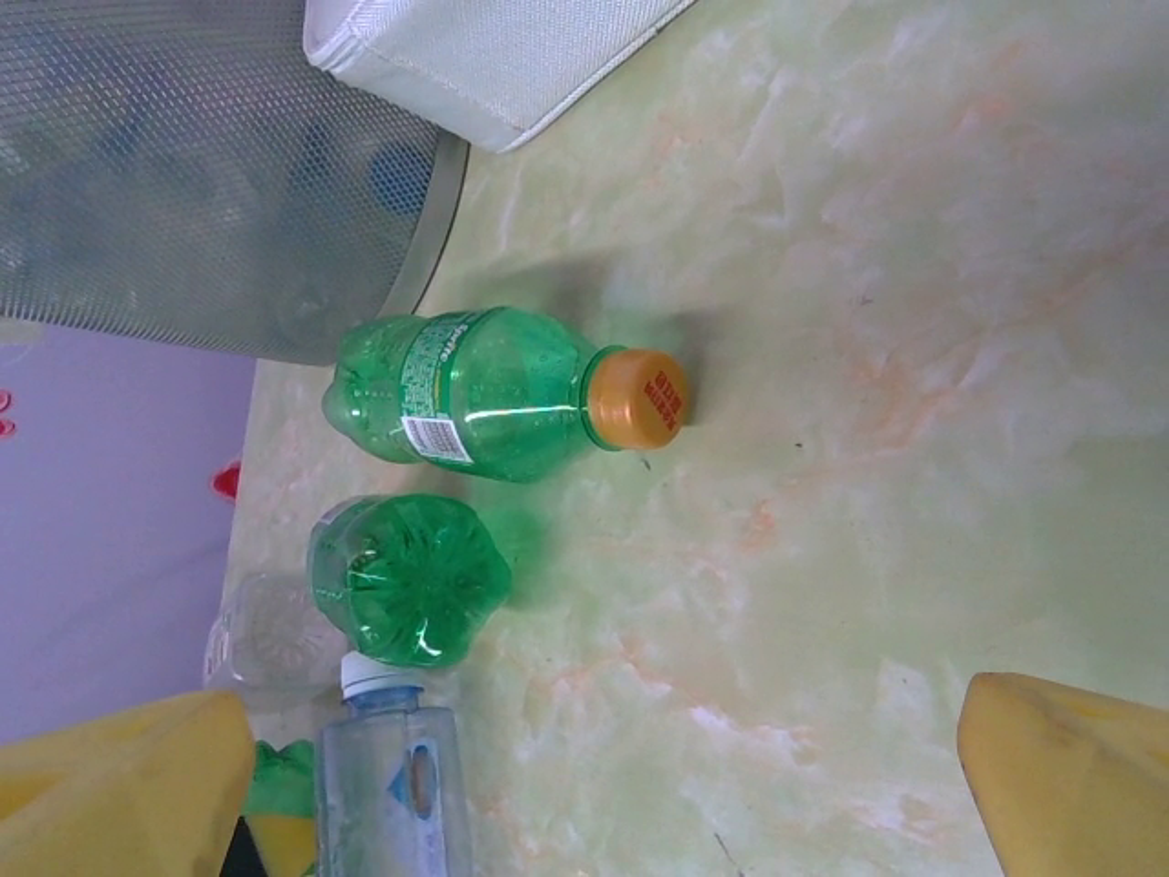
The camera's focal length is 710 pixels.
- width (the orange-capped green plastic bottle at <501, 393>) (meters): 0.057
- more distant: the orange-capped green plastic bottle at <501, 393> or the white cap at <362, 675>: white cap
